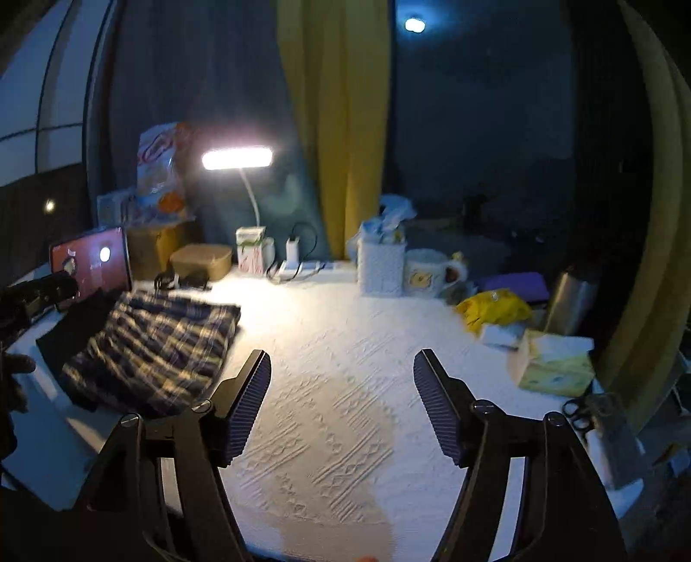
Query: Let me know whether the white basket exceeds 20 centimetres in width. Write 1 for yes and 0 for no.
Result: 0
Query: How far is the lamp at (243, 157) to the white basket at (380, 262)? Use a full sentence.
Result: The distance of the lamp at (243, 157) from the white basket at (380, 262) is about 35.6 centimetres.
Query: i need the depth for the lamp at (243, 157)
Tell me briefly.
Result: The depth of the lamp at (243, 157) is 46.8 centimetres.
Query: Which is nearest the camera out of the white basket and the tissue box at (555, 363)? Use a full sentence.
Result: For the white basket versus the tissue box at (555, 363), closer to the camera is the tissue box.
